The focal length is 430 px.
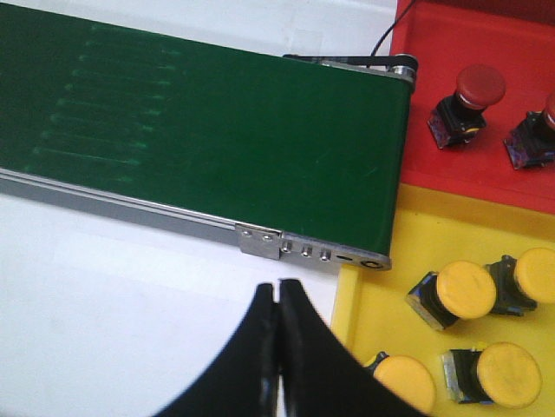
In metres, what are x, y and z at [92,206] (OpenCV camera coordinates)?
(-0.162, 0.007, 0.382)

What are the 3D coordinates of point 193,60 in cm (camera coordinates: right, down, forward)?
(-6.7, -11.4, 35.5)

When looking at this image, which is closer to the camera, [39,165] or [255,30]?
[39,165]

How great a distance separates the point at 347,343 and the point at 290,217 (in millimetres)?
105

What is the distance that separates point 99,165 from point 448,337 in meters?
0.301

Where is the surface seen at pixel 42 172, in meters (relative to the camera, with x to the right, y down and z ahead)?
(-0.170, -0.019, 0.316)

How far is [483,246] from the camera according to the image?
368 mm

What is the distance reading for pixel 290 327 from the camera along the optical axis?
88 mm

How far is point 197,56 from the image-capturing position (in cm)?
35.6

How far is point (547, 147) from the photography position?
1.179 feet

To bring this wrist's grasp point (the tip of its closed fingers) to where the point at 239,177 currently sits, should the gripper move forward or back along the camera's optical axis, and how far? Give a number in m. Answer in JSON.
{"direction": "forward", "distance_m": 0.200}

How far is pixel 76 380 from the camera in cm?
33.0

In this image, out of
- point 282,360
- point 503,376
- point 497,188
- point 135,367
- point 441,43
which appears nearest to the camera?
point 282,360

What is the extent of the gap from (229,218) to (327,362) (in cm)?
23.5

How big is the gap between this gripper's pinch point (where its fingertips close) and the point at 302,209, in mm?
193

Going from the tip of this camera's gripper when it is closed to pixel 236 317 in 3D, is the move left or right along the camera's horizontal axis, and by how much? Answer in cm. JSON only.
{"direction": "left", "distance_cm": 3.4}

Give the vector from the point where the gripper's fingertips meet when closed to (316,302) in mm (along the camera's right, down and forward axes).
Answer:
(32, 54, 238)

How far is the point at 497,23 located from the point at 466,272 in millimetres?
314

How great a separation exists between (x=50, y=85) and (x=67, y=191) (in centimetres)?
9.2

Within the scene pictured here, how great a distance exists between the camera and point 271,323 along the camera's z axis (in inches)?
3.53

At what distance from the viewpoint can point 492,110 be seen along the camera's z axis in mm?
419

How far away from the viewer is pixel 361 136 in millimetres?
330

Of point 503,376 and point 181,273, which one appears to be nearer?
point 503,376

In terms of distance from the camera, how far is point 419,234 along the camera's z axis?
0.372 m

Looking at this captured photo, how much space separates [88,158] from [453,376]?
0.313 m

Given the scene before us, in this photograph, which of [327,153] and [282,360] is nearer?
[282,360]

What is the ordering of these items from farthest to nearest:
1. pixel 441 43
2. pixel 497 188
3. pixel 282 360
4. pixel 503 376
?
pixel 441 43
pixel 497 188
pixel 503 376
pixel 282 360
